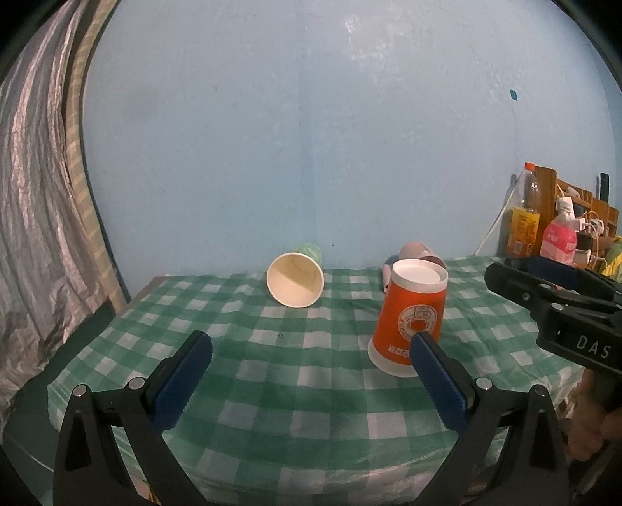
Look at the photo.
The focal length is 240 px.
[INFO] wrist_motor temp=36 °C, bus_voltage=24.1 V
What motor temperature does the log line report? 36 °C
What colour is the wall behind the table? The wall is light blue.
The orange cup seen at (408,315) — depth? Close to 19.0 cm.
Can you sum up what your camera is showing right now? My gripper's two jaws are open in front of a table with a green and white checked cloth, where an orange and white cup stands near a cup lying on its side, with a mug behind and some bottles off to the right.
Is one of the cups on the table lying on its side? Yes, one cup is tipped over with its open end facing me.
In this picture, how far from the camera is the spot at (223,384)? That's 20.8 cm.
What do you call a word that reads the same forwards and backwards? A palindrome
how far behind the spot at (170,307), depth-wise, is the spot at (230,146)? The spot at (230,146) is farther by 5.9 cm.
